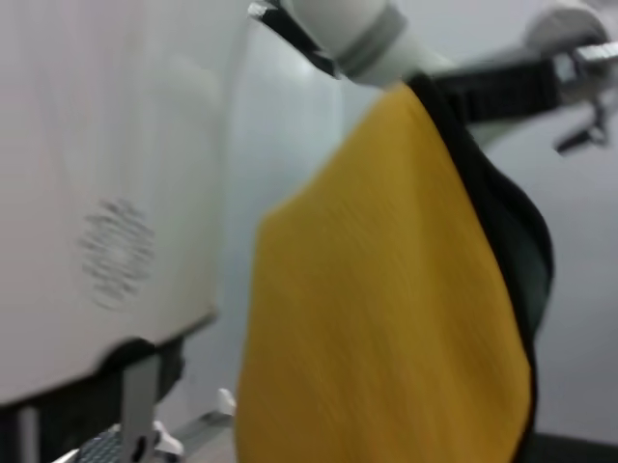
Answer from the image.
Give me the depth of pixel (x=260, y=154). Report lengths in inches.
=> 34.5 in
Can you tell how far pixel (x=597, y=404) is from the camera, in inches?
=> 28.8 in
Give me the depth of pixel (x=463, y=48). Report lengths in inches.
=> 32.0 in
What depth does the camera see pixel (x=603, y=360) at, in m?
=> 0.724 m
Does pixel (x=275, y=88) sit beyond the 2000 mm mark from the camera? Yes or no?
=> No
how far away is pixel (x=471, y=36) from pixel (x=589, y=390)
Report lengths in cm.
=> 48.7 cm
